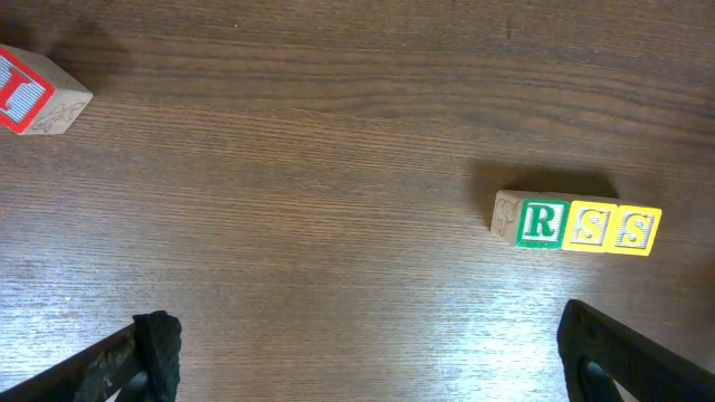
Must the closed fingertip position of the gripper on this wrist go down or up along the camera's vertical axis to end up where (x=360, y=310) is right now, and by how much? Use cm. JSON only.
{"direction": "down", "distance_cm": 3.9}

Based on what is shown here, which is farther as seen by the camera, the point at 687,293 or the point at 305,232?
the point at 687,293

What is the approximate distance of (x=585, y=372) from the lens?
0.267 ft

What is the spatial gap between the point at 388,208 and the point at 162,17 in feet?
0.54

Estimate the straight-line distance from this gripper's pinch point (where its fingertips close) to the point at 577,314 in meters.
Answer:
0.05

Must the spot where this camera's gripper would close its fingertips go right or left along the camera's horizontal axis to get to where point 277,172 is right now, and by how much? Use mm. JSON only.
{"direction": "left", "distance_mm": 47}

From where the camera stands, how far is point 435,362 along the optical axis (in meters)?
0.26

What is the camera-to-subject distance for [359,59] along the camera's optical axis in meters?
0.21

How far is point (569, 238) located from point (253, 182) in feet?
0.62

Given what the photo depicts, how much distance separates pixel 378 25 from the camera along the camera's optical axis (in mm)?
207

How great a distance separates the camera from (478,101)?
22.2 centimetres

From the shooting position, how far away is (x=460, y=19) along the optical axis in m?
0.21

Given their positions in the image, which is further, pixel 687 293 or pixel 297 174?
pixel 687 293

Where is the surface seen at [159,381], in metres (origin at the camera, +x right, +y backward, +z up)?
(-0.047, -0.085, -0.042)

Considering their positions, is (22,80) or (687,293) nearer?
(22,80)

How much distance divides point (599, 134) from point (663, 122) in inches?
1.83

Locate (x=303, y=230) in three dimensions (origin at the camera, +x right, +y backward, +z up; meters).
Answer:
(-0.034, -0.226, -0.018)

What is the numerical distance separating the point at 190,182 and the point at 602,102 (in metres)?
0.26

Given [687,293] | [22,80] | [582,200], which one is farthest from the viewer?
[687,293]

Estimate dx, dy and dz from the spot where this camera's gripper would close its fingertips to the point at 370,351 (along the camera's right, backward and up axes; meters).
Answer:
(0.009, -0.153, -0.069)

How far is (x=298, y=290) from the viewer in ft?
0.77

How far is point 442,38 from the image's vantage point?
213 mm

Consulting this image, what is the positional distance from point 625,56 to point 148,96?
289 mm

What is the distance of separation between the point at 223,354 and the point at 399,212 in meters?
0.15

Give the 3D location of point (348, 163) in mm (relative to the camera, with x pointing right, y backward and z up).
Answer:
(-6, -220, 23)

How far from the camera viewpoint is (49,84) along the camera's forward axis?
0.546 feet

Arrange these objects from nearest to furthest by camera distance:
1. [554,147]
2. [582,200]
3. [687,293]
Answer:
[582,200] < [554,147] < [687,293]
